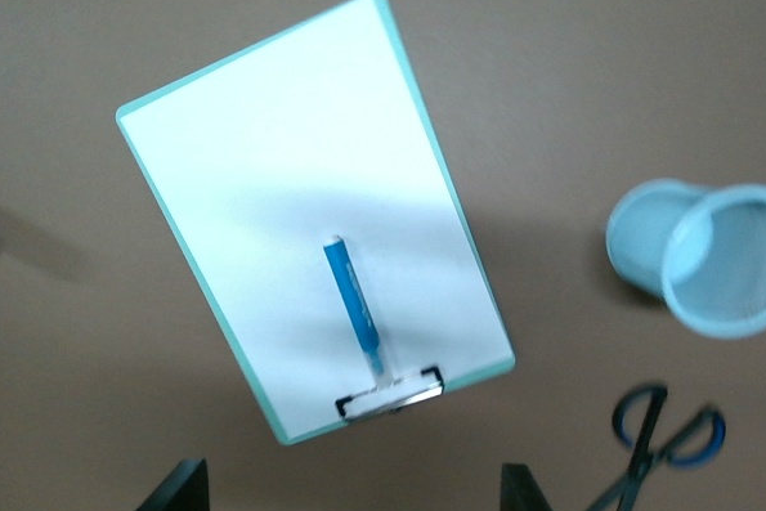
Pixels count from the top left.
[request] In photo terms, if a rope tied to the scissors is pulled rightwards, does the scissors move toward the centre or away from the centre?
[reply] away from the centre
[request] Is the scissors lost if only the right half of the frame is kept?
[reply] no
